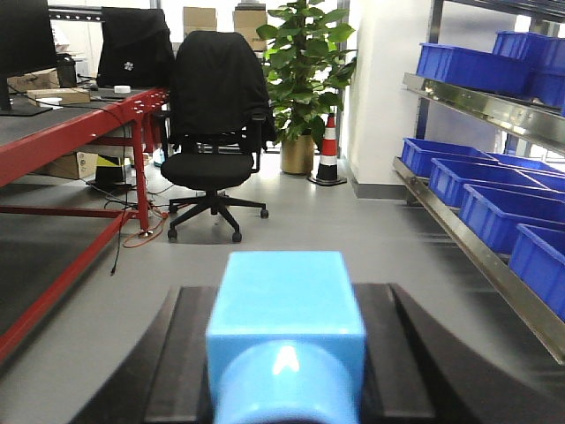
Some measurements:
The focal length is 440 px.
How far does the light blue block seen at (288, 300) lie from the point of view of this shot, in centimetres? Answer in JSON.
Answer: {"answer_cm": 9}
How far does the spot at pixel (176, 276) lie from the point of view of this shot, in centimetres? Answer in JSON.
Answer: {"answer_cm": 205}
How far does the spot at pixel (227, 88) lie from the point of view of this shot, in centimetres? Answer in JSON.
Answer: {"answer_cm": 255}
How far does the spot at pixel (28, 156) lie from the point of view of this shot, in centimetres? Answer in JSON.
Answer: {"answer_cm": 140}
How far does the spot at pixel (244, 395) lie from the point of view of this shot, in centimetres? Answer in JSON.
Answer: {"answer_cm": 7}
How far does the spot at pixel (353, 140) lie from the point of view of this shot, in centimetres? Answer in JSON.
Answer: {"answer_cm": 317}
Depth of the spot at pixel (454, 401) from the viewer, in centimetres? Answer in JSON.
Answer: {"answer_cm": 7}
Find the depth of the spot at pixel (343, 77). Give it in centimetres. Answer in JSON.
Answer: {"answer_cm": 318}
